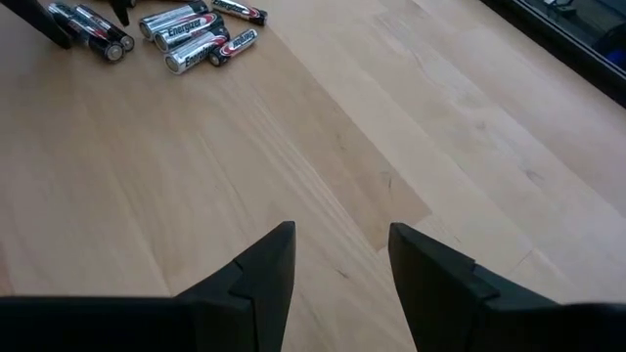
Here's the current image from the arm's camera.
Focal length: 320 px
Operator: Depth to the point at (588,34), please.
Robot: 201.1cm
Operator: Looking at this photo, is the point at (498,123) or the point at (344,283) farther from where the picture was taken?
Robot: the point at (498,123)
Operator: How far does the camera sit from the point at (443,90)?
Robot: 26.7cm
